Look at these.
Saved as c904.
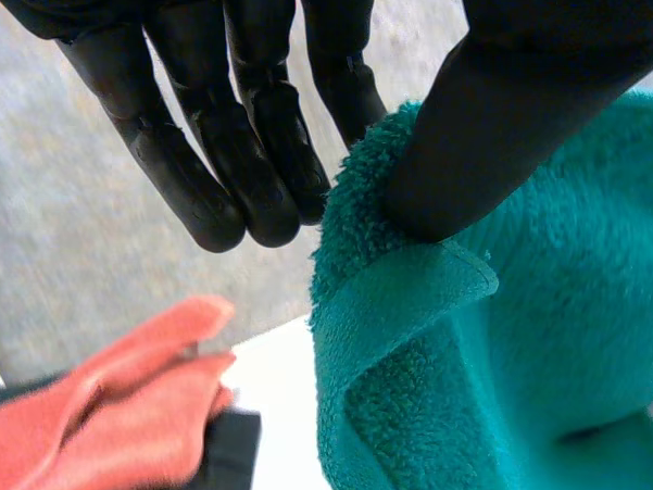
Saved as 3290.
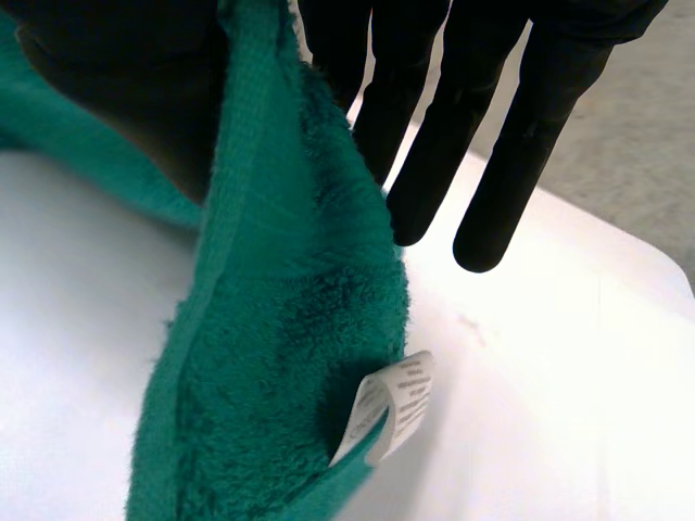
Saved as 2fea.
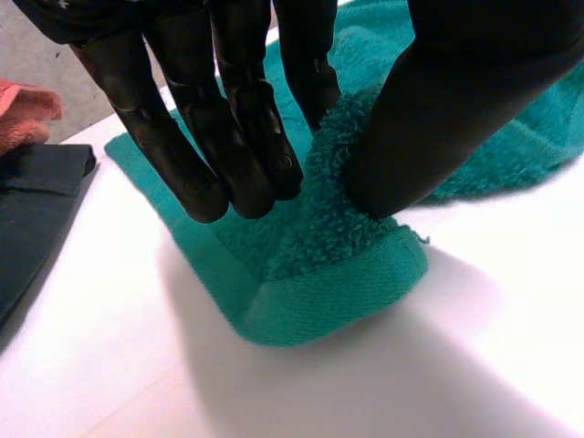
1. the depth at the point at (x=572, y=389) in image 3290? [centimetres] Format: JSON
{"answer_cm": 32.1}
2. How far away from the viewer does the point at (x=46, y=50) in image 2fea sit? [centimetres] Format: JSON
{"answer_cm": 48.7}
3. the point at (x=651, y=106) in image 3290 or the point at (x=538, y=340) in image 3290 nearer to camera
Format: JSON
{"answer": "point at (x=538, y=340) in image 3290"}
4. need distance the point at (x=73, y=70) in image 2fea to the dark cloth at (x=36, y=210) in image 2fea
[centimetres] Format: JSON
{"answer_cm": 38.0}
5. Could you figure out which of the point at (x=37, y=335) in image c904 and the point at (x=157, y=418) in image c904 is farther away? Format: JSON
{"answer": "point at (x=37, y=335) in image c904"}
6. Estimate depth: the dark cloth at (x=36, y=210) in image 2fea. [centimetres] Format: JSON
{"answer_cm": 23.0}
